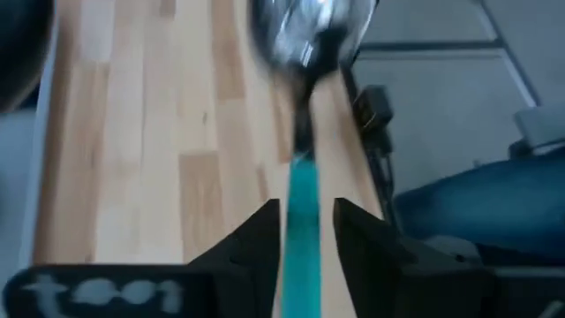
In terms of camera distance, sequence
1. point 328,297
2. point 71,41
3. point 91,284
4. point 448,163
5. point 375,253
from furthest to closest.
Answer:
point 448,163 > point 71,41 > point 328,297 > point 375,253 > point 91,284

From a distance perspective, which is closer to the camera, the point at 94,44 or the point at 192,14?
the point at 94,44

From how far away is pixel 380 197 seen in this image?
35.9 centimetres

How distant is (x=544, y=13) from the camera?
206.2 cm

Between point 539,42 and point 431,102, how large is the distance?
41.98 inches

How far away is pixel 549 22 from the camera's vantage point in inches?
79.88

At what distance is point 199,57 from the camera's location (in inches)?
15.86

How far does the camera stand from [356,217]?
87 mm

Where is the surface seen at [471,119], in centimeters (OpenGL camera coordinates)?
(105.5, 24.3, -159.8)

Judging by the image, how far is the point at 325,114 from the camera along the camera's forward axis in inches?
15.51

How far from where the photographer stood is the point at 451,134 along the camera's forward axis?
60.50 inches

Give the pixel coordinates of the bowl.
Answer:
(308, 35)

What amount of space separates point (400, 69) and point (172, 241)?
67.24 inches

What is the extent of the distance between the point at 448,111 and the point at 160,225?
5.586 feet

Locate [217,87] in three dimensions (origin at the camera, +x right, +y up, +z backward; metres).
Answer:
(-0.091, 0.102, -0.388)

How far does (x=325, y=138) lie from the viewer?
379mm

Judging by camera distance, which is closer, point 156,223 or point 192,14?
point 156,223

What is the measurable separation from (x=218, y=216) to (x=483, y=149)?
5.458ft
